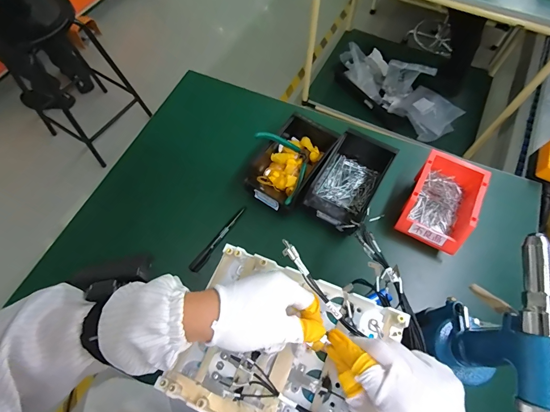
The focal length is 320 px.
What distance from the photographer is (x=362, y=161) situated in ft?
2.15

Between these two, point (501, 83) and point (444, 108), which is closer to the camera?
point (444, 108)

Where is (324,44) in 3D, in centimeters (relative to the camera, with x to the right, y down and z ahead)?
(33.1, -108.4, 213.6)

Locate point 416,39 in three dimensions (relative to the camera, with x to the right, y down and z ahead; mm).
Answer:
(933, -1100, 2090)

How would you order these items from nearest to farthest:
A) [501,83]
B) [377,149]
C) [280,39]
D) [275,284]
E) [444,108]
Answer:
[275,284], [377,149], [444,108], [501,83], [280,39]

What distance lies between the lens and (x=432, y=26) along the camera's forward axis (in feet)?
6.64

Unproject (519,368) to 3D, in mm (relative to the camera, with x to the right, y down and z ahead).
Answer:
(218, 145, 280)

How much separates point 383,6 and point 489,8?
1498 millimetres

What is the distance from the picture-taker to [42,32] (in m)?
1.22

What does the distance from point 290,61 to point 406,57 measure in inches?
30.22

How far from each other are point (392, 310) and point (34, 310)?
36.6 cm

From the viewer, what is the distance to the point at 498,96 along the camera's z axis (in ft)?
5.47

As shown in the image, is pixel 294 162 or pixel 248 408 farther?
pixel 294 162

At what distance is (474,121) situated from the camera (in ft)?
5.48

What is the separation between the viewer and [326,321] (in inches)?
14.79

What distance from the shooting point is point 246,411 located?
330mm

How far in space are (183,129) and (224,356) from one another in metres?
0.52

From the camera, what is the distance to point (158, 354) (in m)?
0.28

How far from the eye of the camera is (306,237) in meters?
0.58

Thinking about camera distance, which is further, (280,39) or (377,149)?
(280,39)

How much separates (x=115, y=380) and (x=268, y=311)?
361 millimetres

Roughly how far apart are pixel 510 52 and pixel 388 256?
1760mm

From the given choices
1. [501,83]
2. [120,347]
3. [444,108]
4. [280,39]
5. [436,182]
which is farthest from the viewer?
[280,39]
